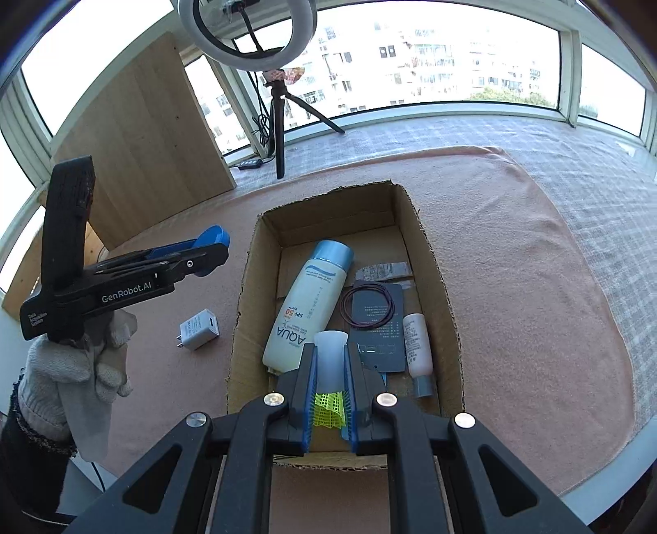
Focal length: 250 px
[request] Is pixel (515, 411) at less than 3.1 inches from the camera? Answer yes or no.
[reply] no
[request] What depth does the camera see pixel (280, 462) at?
[reply] 5.5 inches
[request] What distance separates pixel (137, 264) from the camera?
[reply] 5.1 inches
[request] From pixel (280, 462), how far is pixel (512, 245)?
[reply] 12.6 inches
